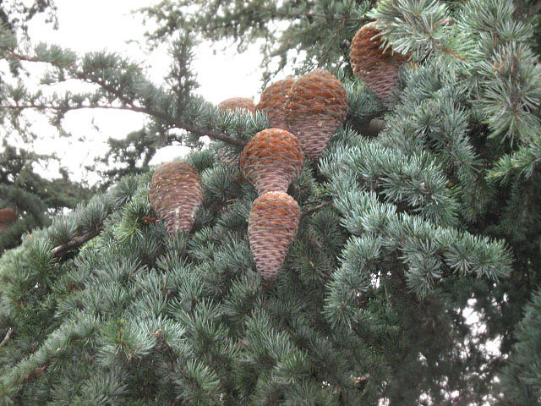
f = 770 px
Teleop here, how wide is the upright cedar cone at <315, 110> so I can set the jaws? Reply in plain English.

Around 6.5 cm across.

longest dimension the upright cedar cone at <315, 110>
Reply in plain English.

I'd guess 9.5 cm.

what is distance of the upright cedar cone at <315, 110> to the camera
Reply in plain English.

The camera is 82.7 cm from the upright cedar cone at <315, 110>.

